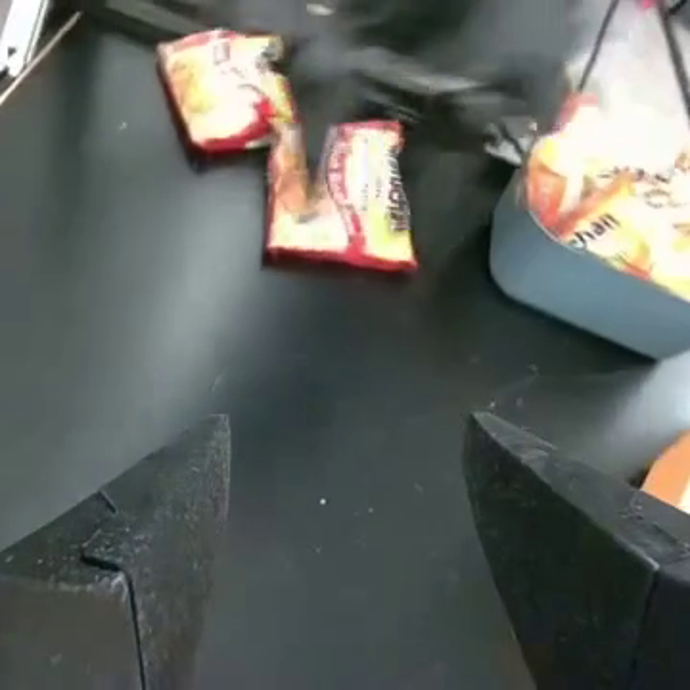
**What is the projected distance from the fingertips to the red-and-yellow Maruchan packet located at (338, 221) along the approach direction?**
0.366m

